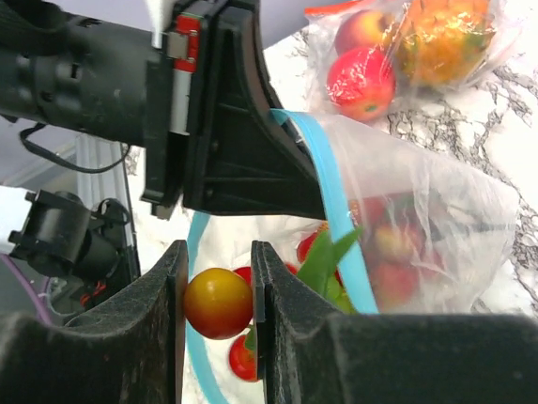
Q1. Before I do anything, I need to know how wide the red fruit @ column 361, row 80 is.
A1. 2.9 inches.

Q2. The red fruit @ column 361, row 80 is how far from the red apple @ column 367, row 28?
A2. 3.0 inches.

